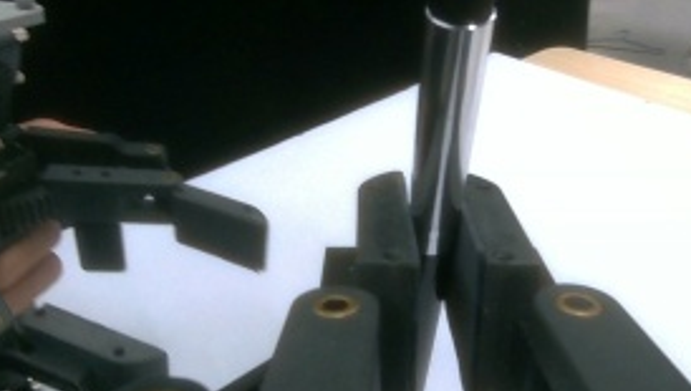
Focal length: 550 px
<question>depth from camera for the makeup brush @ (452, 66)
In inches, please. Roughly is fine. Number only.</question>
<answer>3</answer>
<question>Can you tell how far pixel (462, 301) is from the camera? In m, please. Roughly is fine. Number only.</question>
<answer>0.08</answer>
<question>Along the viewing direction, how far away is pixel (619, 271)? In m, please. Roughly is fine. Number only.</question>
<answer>0.31</answer>
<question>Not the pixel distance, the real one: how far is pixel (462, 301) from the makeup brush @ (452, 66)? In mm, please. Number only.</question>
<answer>36</answer>
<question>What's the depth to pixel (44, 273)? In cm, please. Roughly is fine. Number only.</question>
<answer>24</answer>
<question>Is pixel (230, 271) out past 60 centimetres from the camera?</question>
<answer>No</answer>
